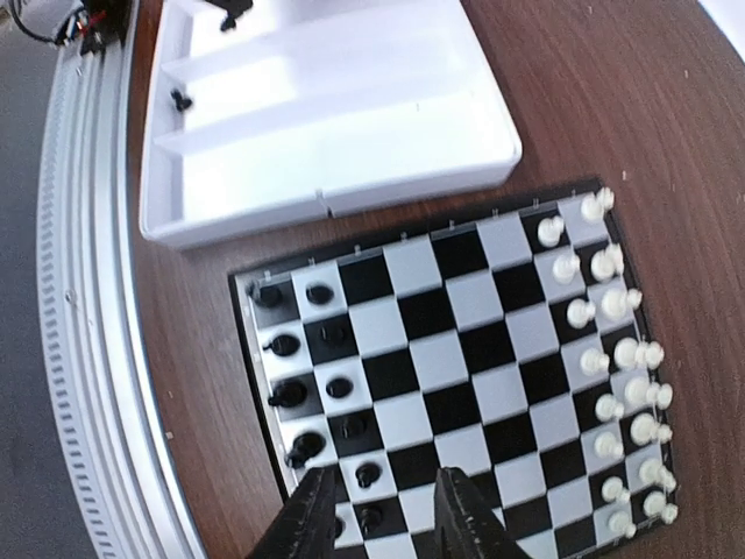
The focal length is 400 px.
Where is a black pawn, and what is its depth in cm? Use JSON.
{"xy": [285, 344], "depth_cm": 24.7}
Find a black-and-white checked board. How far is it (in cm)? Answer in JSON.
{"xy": [459, 352], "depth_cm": 24.3}
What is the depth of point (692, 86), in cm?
28.7
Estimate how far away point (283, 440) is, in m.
0.24
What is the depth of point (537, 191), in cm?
26.1
